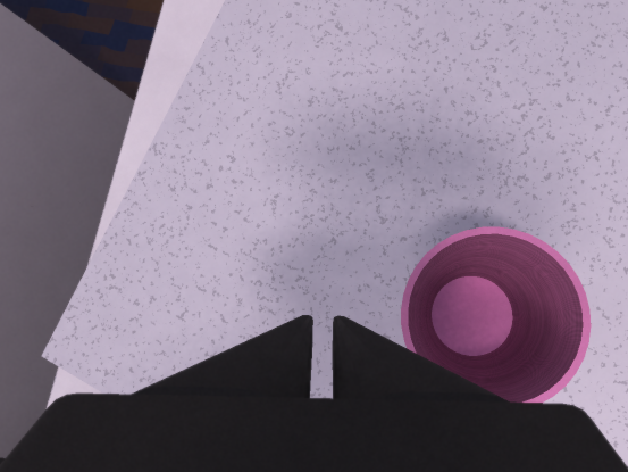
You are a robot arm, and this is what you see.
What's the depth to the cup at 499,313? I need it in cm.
33 cm
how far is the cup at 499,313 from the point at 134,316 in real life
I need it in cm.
23 cm
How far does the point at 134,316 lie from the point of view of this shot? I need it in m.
0.38 m
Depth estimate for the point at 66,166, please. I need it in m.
0.74 m
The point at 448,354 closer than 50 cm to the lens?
yes
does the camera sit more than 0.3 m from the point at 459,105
yes
